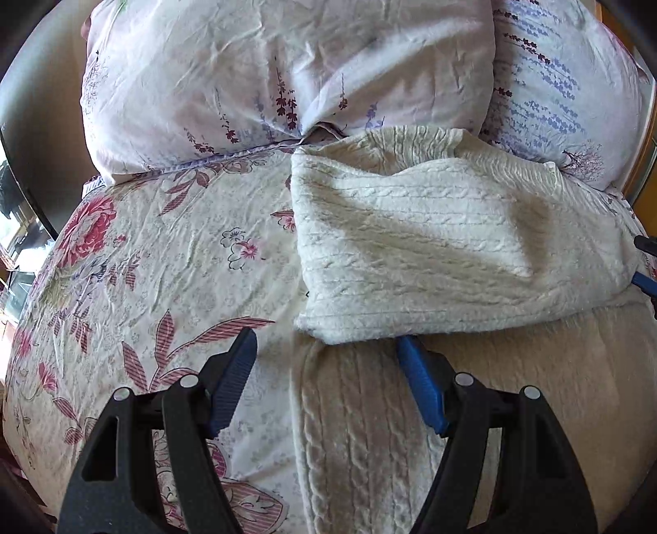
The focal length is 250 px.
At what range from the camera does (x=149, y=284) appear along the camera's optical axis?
150 millimetres

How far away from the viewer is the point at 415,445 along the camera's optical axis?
8.4 centimetres

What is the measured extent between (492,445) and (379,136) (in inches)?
9.81

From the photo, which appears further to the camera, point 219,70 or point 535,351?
point 219,70

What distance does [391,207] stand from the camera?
149 millimetres

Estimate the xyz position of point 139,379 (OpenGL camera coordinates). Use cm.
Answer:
(-11.1, -6.6, -10.8)

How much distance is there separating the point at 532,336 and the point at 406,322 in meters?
0.09

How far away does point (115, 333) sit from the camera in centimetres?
12.5

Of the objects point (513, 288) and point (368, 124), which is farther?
point (368, 124)

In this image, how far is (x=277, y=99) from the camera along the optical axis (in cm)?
18.8

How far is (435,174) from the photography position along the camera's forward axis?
142mm

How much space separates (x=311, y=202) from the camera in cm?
15.5

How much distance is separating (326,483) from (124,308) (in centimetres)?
17.0

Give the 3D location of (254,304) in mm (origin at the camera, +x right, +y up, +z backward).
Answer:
(-41, -20, -138)

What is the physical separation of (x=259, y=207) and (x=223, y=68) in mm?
133

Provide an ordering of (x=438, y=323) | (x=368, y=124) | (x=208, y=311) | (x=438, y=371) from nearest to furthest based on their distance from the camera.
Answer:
(x=438, y=371) < (x=438, y=323) < (x=208, y=311) < (x=368, y=124)

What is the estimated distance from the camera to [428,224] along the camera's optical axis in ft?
0.46

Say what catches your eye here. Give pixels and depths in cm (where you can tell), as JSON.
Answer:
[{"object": "floral bedspread", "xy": [164, 262], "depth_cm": 16.1}, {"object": "cream cable-knit sweater", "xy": [431, 254]}]
